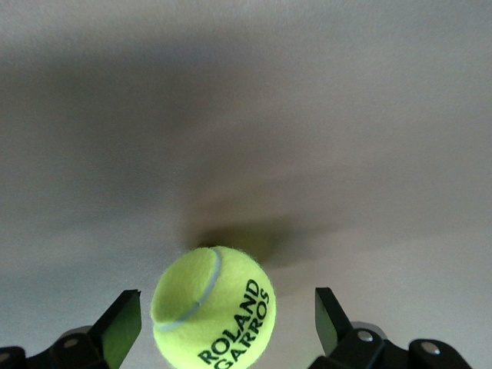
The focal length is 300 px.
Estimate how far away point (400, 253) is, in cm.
19.0
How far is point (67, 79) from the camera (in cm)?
12.9
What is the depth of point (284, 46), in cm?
12.5
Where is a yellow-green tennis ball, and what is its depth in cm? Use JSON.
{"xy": [214, 307], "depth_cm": 13.7}
